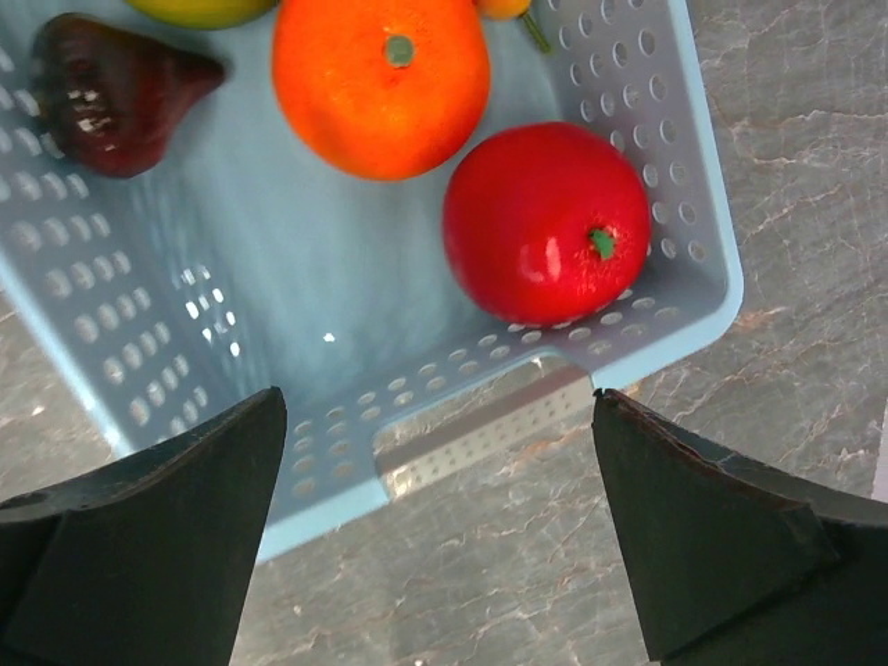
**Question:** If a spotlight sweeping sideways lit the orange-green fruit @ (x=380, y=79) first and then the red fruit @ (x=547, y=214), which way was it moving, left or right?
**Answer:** right

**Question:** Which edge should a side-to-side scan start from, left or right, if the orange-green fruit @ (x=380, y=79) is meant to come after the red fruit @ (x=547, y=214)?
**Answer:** right

